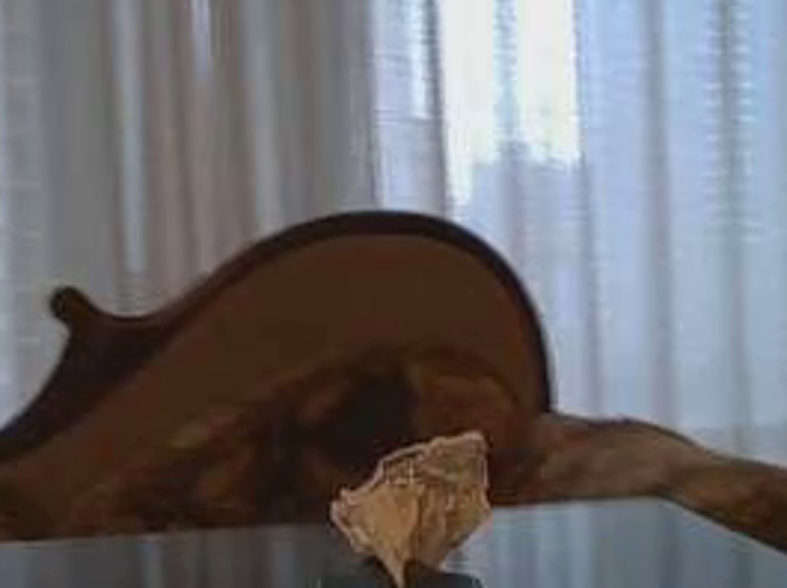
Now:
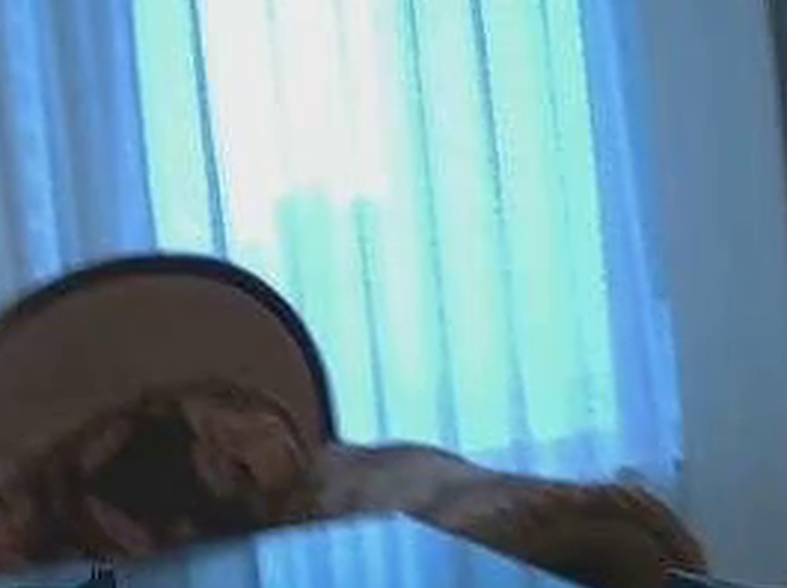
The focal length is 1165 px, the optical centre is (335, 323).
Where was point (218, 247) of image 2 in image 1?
[439, 208]
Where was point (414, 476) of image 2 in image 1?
[642, 455]
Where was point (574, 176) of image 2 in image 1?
out of view
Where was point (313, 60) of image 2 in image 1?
[546, 21]
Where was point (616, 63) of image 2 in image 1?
out of view
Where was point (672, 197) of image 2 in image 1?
out of view
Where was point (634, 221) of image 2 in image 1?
out of view
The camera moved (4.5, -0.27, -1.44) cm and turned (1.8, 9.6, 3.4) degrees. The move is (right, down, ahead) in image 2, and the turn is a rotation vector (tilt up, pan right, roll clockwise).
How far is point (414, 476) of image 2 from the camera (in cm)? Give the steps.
Match in image 1: (642, 455)
Lens distortion: small
Corrected for the turn = (642, 455) rotated by (-1.8, -9.6, -3.4) degrees = (449, 475)
Shift in x = 449 − 414 = 35 px
Pixels from centre = 449 − 335 = 114 px
Depth = (focal length × move right − pixels from centre × move ahead) / shift = (1165 × 4.5 − 114 × (-1.44)) / 35 = (5242.5 − (-164.16)) / 35 = 5406.66 / 35 = 154.5 cm
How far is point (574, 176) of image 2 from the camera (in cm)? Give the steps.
Match in image 1: out of view, so can't triangulate
Depth ≈ 289.9 cm
